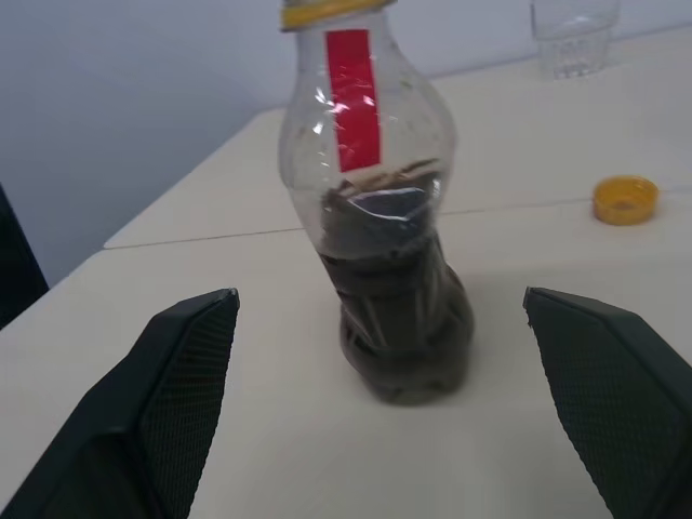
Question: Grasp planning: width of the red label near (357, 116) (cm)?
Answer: 1.3 centimeters

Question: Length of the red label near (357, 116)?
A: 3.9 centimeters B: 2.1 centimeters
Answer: A

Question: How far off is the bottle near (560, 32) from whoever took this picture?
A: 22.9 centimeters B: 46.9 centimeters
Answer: B

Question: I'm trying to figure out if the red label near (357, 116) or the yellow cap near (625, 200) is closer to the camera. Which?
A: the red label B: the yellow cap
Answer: A

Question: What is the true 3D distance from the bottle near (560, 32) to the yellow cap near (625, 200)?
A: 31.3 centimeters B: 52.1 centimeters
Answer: A

